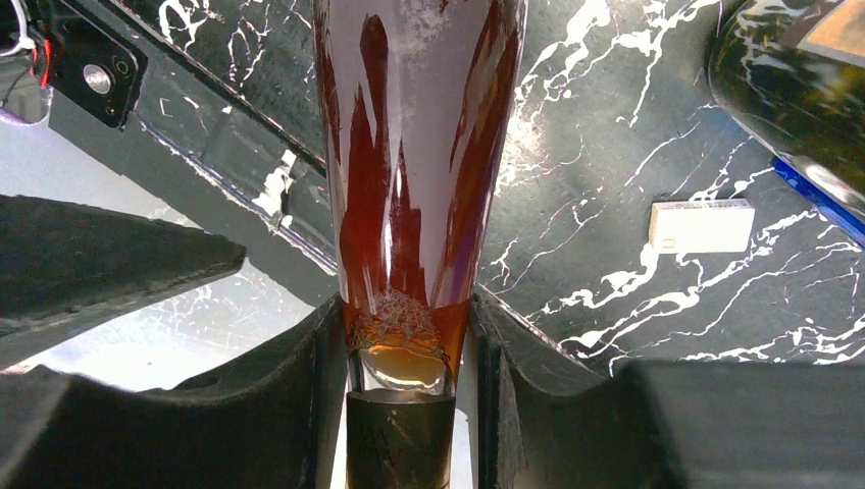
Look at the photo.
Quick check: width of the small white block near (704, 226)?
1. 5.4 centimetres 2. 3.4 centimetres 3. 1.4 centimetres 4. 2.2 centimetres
2
